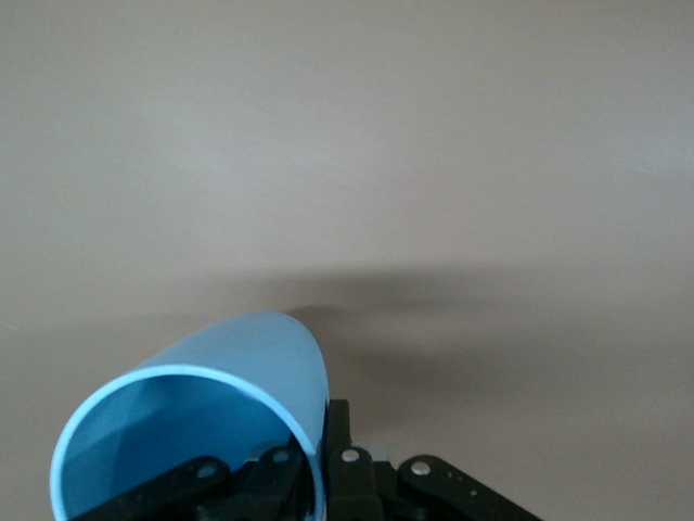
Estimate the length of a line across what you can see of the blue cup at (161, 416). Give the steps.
Physical size ≈ 7.6 cm
Edges: (70, 417), (323, 416)
Size in pixels = √((323 - 70)² + (417 - 416)²) = 253 px
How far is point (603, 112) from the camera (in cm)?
27.9
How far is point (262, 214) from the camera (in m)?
0.272
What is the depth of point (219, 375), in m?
0.125
